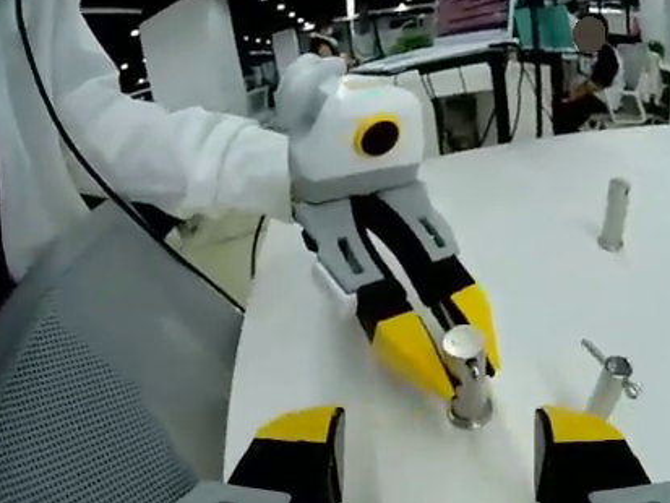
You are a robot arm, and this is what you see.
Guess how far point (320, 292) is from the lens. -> 31.0cm
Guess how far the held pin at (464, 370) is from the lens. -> 13.8cm
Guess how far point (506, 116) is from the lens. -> 71.7cm
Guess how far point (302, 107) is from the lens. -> 17.5cm
